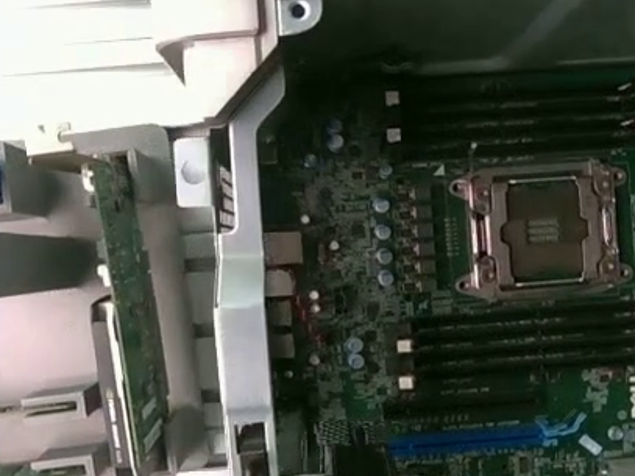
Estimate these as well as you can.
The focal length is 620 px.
Q1. What depth does the camera see the processor socket near (x=548, y=231) at (cm)?
A1. 34.9 cm

Q2. What depth does the camera see the motherboard near (x=350, y=183) at (cm)?
A2. 35.3 cm

Q3. What depth does the camera see the surface at (x=183, y=19) at (cm)?
A3. 20.4 cm

Q4. What depth does the camera see the surface at (x=556, y=233) at (cm)?
A4. 34.9 cm

Q5. What depth does the camera see the surface at (x=574, y=312) at (cm)?
A5. 34.9 cm

Q6. What depth does the camera see the surface at (x=531, y=170) at (cm)?
A6. 35.0 cm

Q7. Need depth of the surface at (x=606, y=281) from the camera. (Unit: cm)
A7. 34.9 cm

